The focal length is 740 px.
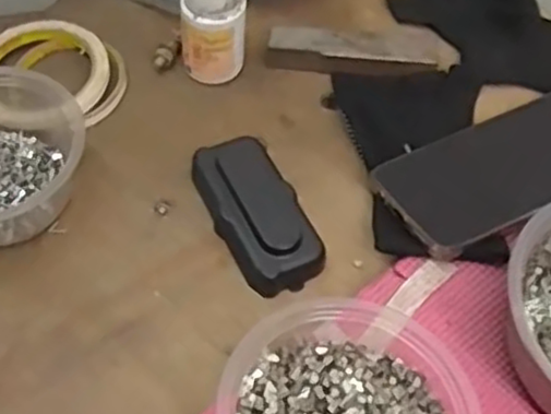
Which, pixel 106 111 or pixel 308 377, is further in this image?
pixel 106 111

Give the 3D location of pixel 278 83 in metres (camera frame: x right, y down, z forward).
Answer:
(0.002, -0.089, 0.535)

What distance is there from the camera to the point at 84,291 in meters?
0.44

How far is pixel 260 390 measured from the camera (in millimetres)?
355

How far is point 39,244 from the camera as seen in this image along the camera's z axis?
0.45 m

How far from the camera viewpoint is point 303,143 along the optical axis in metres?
0.51

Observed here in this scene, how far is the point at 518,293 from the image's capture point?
0.39 meters

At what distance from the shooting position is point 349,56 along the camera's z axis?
1.749 ft

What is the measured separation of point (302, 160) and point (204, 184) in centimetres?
7.1

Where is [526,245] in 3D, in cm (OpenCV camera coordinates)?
(12.5, 1.9, 39.4)

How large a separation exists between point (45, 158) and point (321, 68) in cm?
20.5

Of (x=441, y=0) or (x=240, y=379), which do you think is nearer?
(x=240, y=379)

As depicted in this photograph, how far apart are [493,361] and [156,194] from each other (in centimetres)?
22.3

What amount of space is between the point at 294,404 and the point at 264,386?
0.02 meters

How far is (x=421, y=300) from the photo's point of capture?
1.448ft

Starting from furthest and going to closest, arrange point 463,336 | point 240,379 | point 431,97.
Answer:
point 431,97
point 463,336
point 240,379

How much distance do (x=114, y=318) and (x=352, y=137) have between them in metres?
0.20

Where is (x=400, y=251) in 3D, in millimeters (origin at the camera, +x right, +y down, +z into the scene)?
(73, 26, 453)

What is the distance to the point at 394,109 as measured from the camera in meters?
0.52

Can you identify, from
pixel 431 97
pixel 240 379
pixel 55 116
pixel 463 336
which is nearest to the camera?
pixel 240 379

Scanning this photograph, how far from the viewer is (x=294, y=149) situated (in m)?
0.51

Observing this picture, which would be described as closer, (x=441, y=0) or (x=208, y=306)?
(x=208, y=306)

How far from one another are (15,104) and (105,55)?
7.3 centimetres
